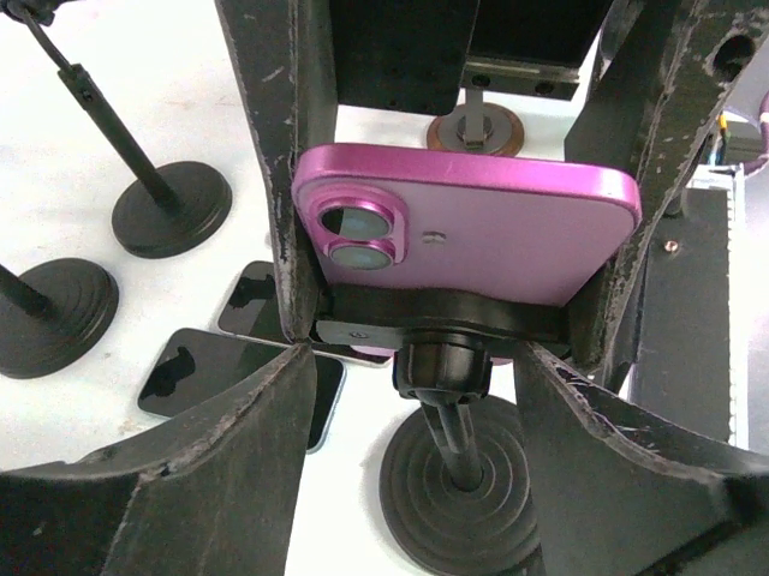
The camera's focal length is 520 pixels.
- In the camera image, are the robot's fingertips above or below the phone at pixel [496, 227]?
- below
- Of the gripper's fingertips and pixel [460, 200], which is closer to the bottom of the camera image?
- the gripper's fingertips
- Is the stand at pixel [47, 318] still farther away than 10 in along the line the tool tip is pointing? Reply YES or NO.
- NO
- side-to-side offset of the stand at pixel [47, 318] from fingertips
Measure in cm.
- left by 30.1 cm
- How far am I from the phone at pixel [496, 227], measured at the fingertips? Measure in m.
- 0.054 m
